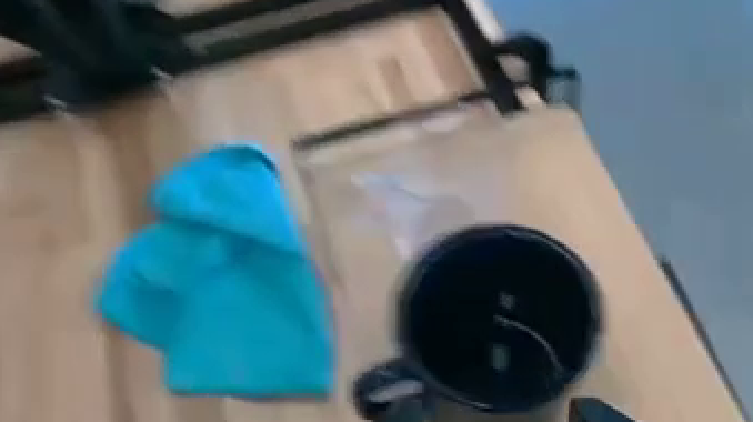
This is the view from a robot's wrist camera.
> How far off is the handle at 385,383 from the black mug at 498,296?
7.9 cm.
> What's the actual width across the teal cloth?
17.1 cm.
